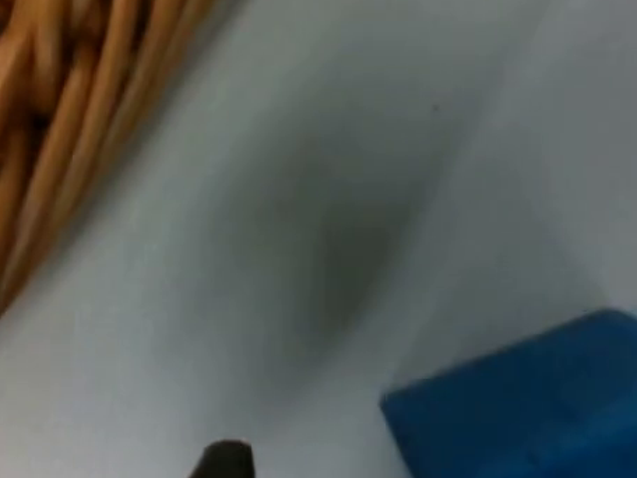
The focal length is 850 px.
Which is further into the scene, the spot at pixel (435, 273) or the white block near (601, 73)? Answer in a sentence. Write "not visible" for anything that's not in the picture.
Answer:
not visible
Can the camera see the blue block right now?
Answer:
Yes.
